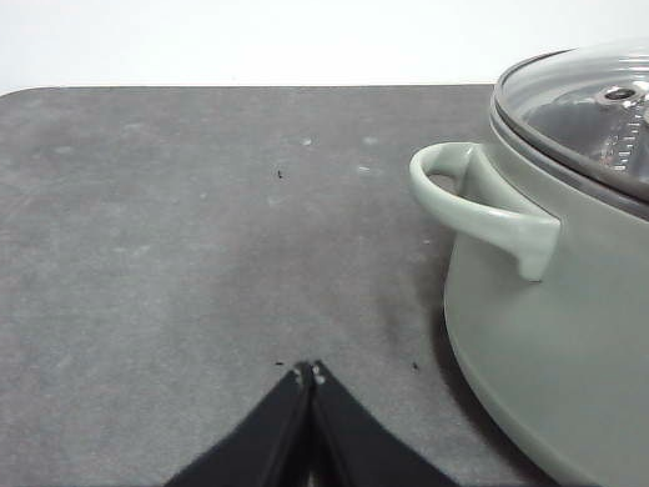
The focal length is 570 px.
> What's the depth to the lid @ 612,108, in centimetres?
29.4 centimetres
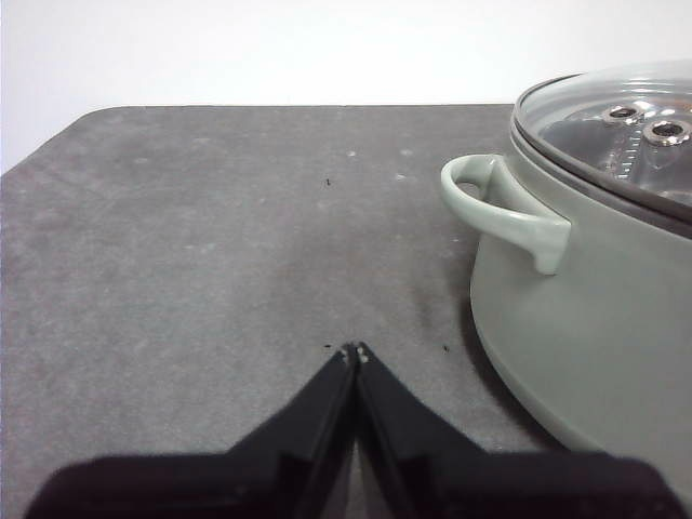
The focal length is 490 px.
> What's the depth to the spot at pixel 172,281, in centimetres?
35.4 centimetres
